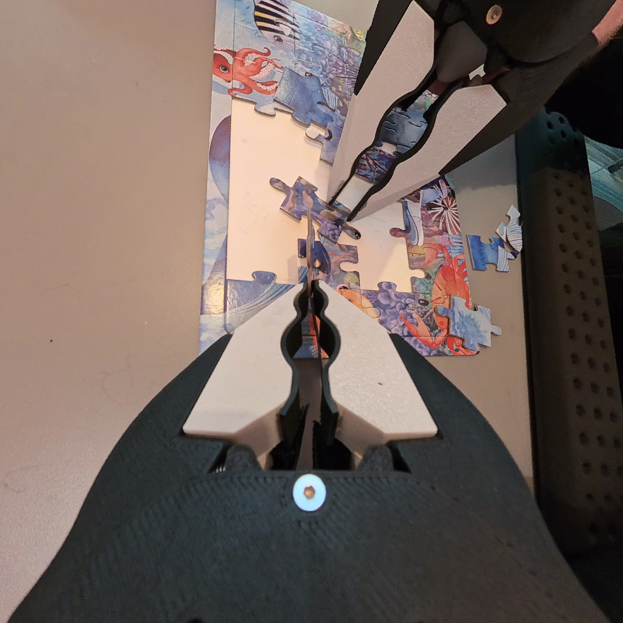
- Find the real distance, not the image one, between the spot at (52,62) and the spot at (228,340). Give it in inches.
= 8.1
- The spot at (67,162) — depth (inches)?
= 5.7
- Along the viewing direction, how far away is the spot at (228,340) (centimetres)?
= 9.2
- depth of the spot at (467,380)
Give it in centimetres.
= 21.1
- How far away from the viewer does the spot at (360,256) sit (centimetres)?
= 19.8
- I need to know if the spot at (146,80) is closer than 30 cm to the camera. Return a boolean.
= True
